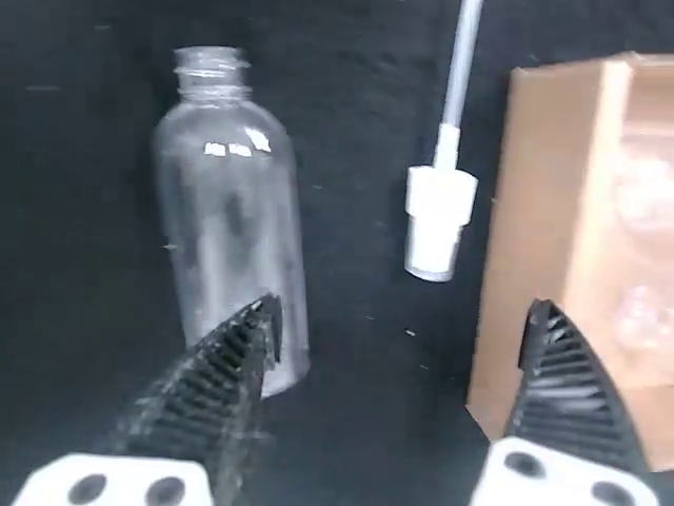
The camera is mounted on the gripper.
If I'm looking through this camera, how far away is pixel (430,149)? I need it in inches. 7.5
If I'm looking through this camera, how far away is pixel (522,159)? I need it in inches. 7.4
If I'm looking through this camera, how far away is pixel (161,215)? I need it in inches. 7.0
